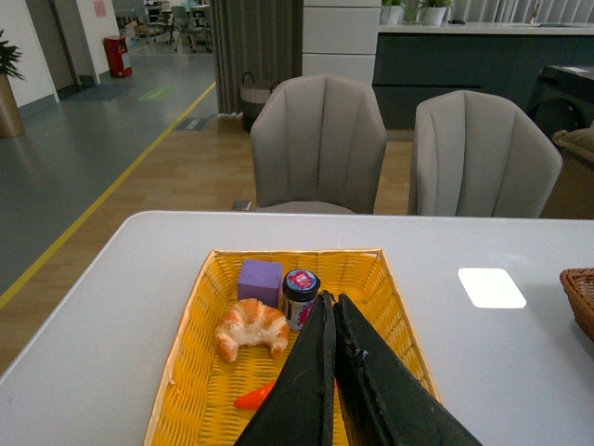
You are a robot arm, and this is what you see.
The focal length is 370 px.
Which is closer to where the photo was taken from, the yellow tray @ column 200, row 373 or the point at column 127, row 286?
the yellow tray @ column 200, row 373
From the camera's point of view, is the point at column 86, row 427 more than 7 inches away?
yes
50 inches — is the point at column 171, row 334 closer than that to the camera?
yes
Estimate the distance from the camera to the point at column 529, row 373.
about 18.8 inches
